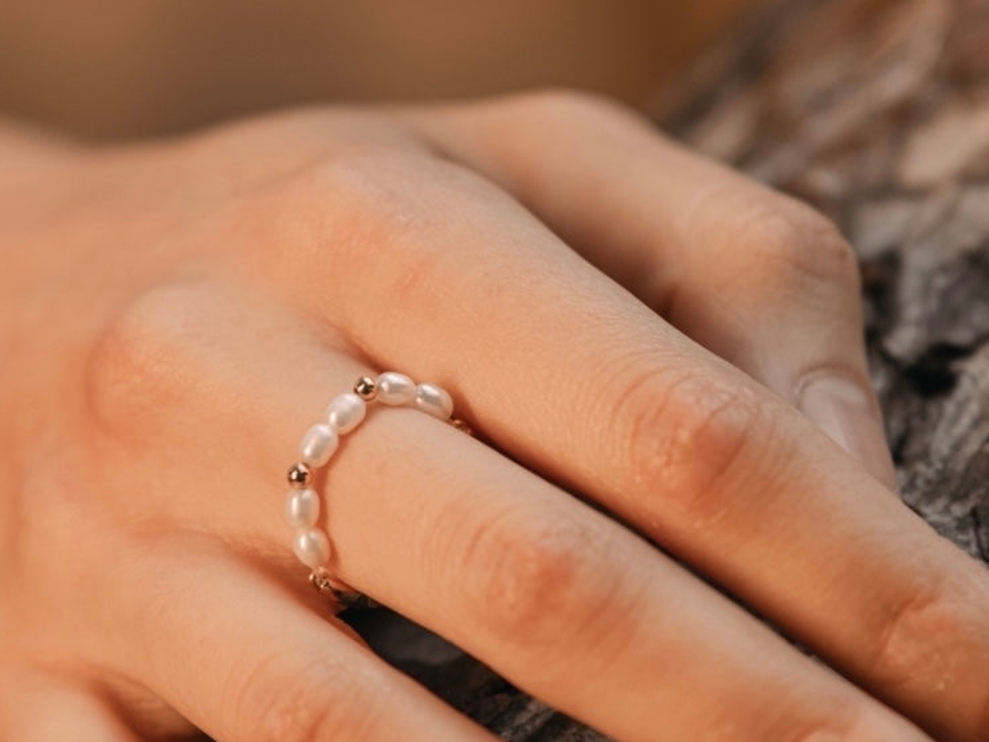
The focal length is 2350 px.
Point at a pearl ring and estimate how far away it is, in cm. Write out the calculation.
Position in the image: (328, 451)
Edges: (297, 557), (396, 372)
Size in the image = √((396 − 297)² + (557 − 372)²) = 210 px
Physical size ≈ 1.8 cm
Depth = focal length × physical size ÷ size in the image = 2350 × 1.8 ÷ 210 = 20.1 cm
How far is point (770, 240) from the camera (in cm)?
21.1
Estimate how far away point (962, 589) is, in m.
0.185
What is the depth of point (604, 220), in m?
0.222
